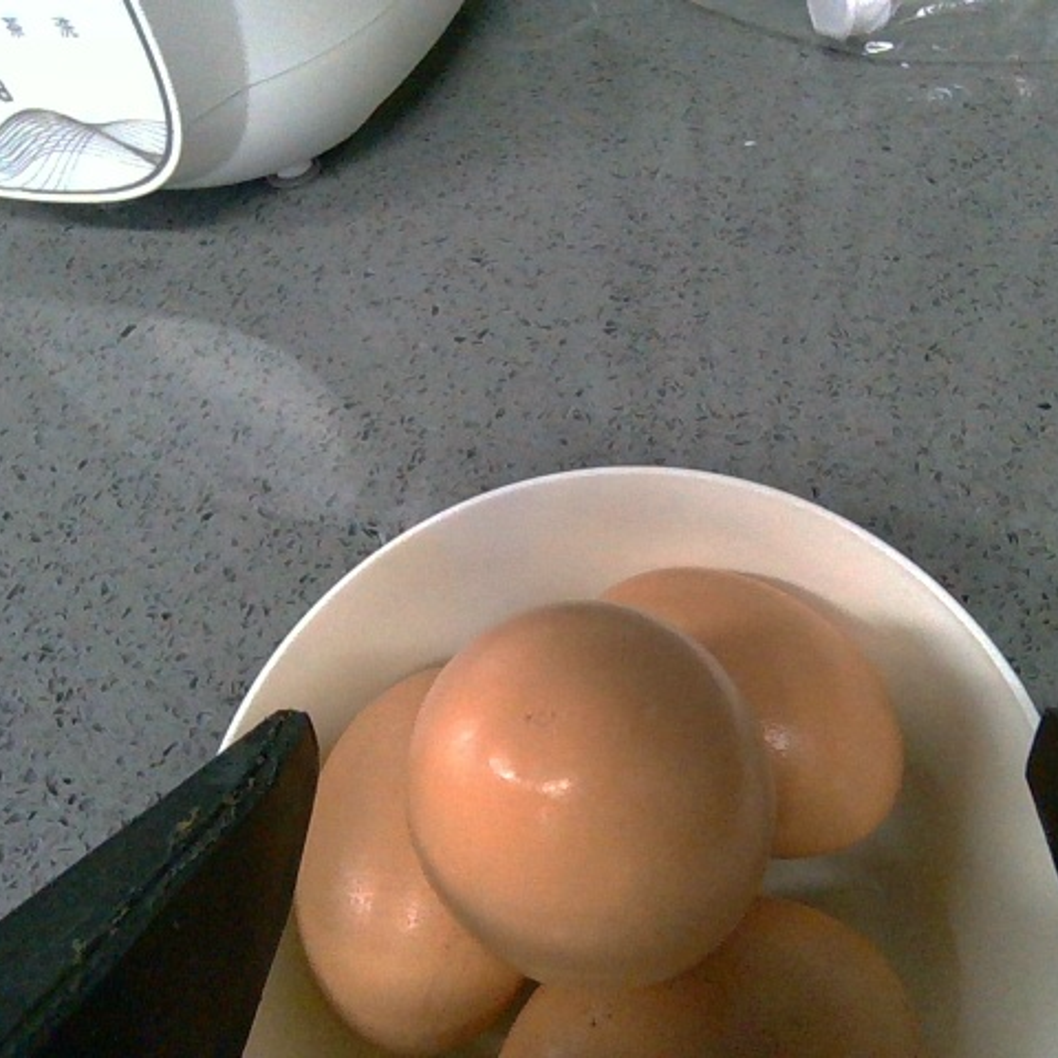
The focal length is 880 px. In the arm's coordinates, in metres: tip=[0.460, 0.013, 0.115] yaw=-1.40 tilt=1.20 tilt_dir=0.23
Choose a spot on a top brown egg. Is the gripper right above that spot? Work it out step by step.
Top brown egg: pixel (587, 818)
Spot straight below the gripper: (658, 736)
Error right in the image ≈ -0.007 m
Error up in the image ≈ -0.013 m
Image right, in the arm's axes = (cos(yaw), sin(yaw)) = (cos(-1.40), sin(-1.40)) = (0.170, -0.985)
Image up, in the arm's axes = (-sin(yaw), cos(yaw)) = (0.985, 0.170)
Move = error right × image right + error up × image up = -0.007 × (0.170, -0.985) + (-0.013) × (0.985, 0.170) = (-0.014, 0.005) m
Target = tip + move = (0.460, 0.013) + (-0.014, 0.005) = (0.446, 0.018) m
Length of the move = √((-0.014)² + 0.005²) = 0.015 m
Lined up (within 0.02 m)? 0.015 < 0.02, so yes
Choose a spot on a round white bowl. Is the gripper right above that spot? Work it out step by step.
Round white bowl: pixel (479, 569)
Spot straight below the gripper: (658, 736)
Error right in the image ≈ -0.030 m
Error up in the image ≈ 0.042 m
Image right, in the arm's axes = (cos(yaw), sin(yaw)) = (cos(-1.40), sin(-1.40)) = (0.170, -0.985)
Image up, in the arm's axes = (-sin(yaw), cos(yaw)) = (0.985, 0.170)
Move = error right × image right + error up × image up = -0.030 × (0.170, -0.985) + 0.042 × (0.985, 0.170) = (0.036, 0.037) m
Target = tip + move = (0.460, 0.013) + (0.036, 0.037) = (0.496, 0.050) m
Length of the move = √(0.036² + 0.037²) = 0.052 m
Lined up (within 0.02 m)? 0.052 ≥ 0.02, so no
